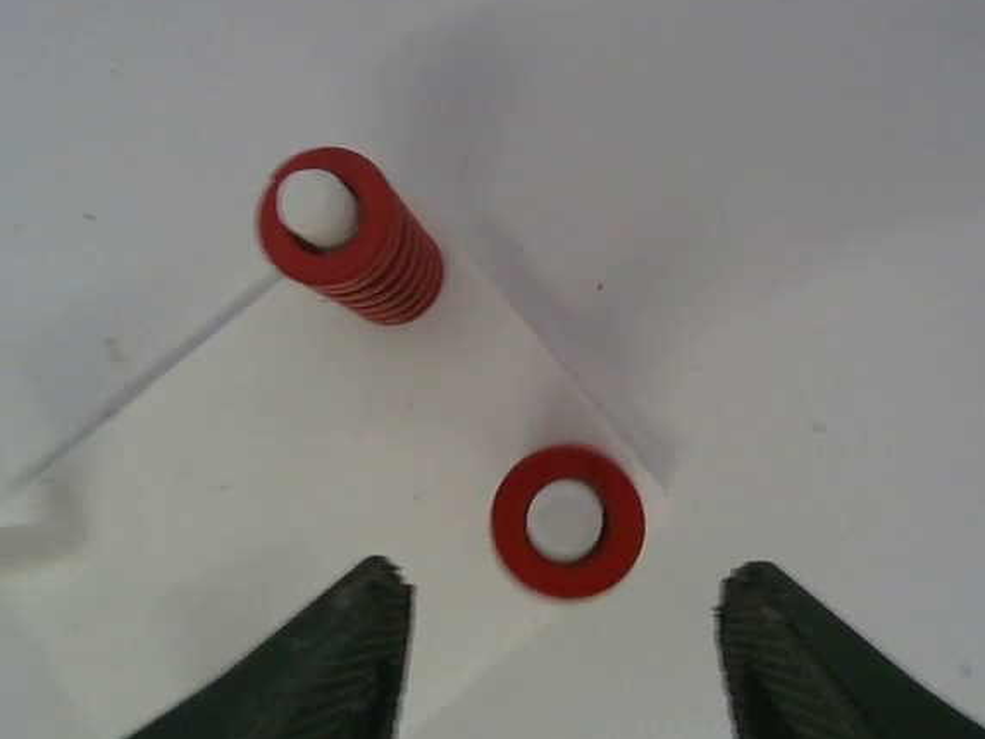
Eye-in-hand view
width of the small red coil @ (x=384, y=274) in scene = 26 mm
the small red coil @ (x=384, y=274) distance from lens = 152 mm
